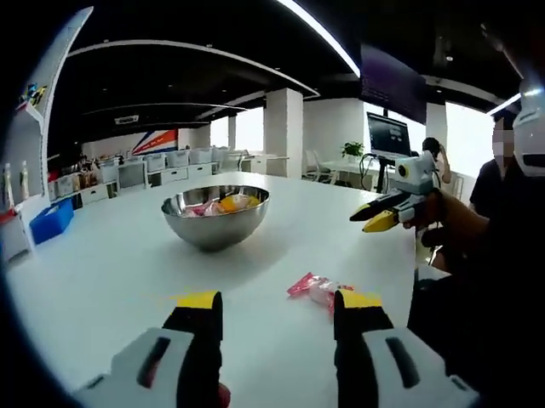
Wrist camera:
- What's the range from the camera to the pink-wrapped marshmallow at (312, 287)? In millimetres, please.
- Approximately 200mm.
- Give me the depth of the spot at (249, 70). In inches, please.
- The spot at (249, 70) sits about 116.7in away.
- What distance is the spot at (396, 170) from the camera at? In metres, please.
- About 0.294m from the camera.
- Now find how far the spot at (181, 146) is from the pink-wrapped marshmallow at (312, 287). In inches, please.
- Close to 294.5in.
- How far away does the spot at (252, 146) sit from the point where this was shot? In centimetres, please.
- Close to 545.5cm.
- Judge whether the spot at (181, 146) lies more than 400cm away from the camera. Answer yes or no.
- yes
